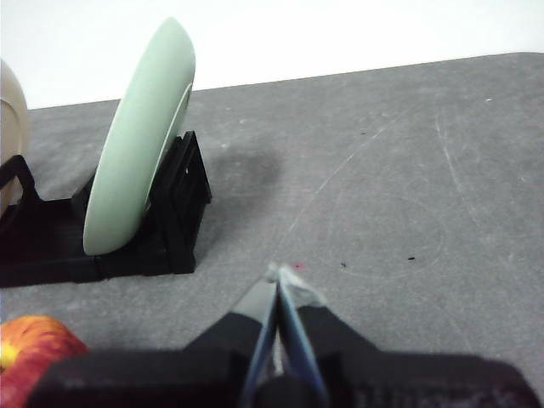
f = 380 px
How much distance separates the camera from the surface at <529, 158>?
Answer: 402 mm
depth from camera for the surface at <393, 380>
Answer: 53 mm
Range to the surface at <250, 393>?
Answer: 80 mm
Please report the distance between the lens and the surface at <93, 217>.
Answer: 241 mm
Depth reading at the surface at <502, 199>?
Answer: 350 mm
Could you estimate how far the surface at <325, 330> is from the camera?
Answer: 87 mm
